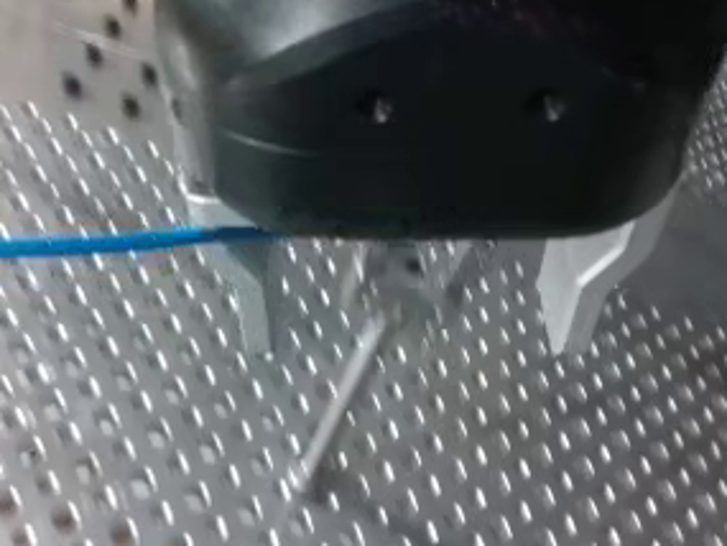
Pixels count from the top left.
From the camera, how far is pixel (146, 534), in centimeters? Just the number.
26.7

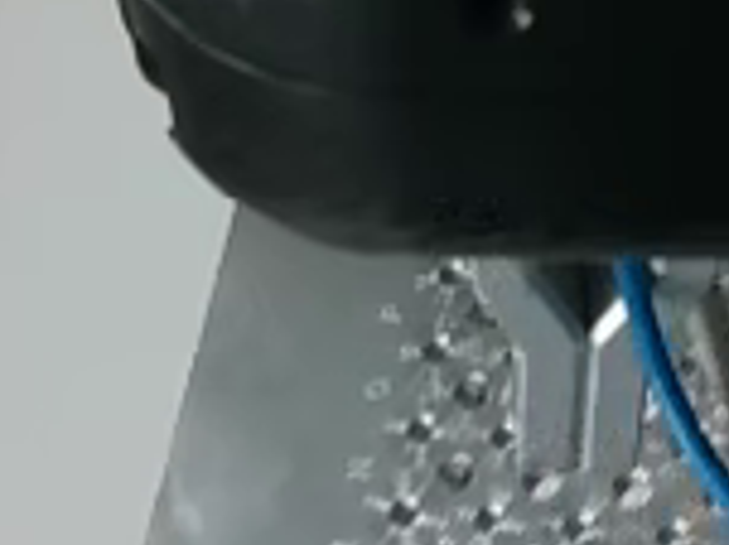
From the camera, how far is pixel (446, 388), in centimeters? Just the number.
33.1

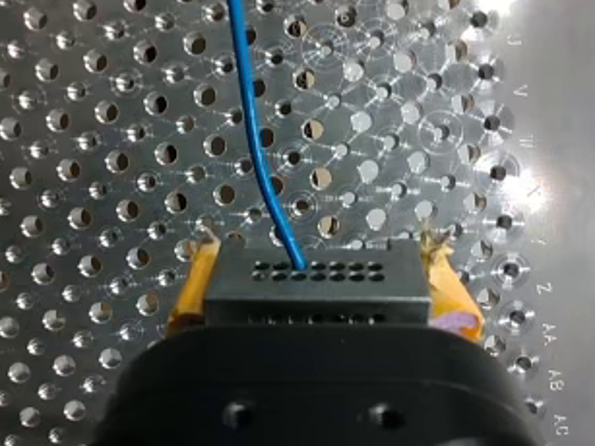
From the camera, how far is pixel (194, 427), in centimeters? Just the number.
7.1

